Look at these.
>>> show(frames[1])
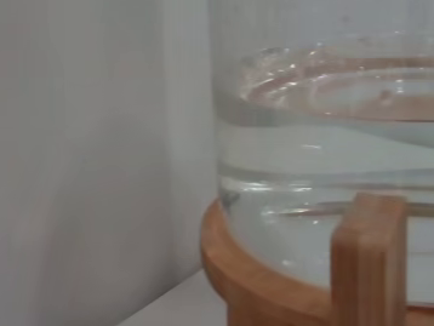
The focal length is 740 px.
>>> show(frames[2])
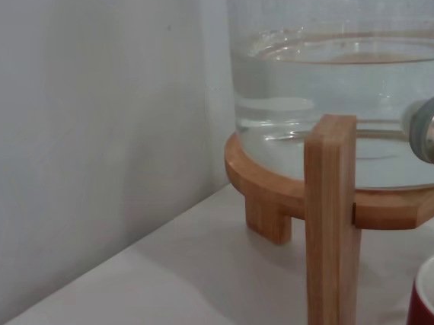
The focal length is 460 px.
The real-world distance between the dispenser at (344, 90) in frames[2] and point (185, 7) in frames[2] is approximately 20.3 centimeters.
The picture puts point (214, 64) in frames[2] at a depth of 41.3 centimeters.
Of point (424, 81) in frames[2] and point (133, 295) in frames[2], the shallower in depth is point (424, 81) in frames[2].
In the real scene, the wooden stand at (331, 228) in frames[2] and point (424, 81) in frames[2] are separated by 7.5 centimeters, point to point.
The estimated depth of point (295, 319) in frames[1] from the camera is 23.5 centimeters.
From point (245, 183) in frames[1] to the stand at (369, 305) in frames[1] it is 8.6 centimeters.
